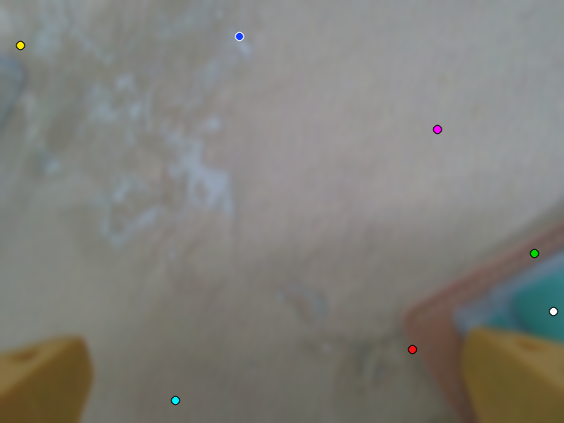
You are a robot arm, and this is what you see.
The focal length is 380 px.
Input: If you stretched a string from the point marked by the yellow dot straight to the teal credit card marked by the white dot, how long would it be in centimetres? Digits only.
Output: 17.3
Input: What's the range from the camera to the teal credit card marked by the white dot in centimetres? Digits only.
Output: 9.2
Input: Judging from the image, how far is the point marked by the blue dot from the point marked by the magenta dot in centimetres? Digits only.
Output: 6.4
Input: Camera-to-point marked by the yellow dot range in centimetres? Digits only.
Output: 11.9
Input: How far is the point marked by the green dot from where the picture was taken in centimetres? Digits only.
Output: 9.8
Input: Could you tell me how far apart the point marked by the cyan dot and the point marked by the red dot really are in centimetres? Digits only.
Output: 6.7
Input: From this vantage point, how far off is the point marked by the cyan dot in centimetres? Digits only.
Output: 10.4
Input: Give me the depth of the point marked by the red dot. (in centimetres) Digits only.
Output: 10.0
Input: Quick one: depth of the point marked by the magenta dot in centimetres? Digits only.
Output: 10.4
